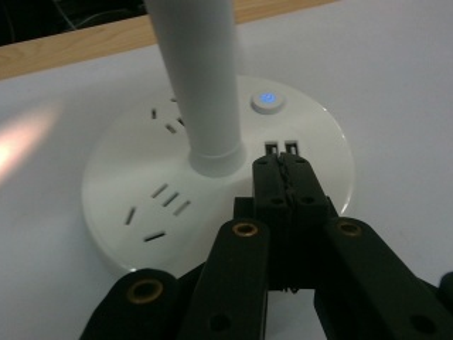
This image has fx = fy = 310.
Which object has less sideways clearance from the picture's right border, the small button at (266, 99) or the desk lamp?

The small button.

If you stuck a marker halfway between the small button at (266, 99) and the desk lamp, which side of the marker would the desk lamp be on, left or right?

Left.

